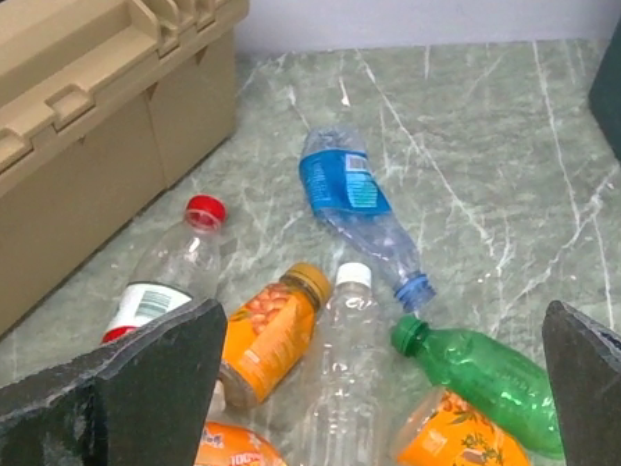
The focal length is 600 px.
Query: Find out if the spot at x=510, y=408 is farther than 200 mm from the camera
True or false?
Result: true
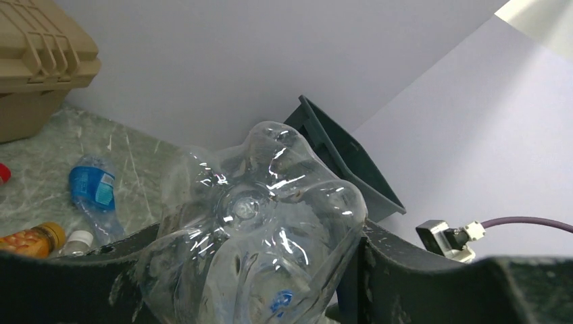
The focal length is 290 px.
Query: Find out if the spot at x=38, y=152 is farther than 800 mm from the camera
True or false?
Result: false
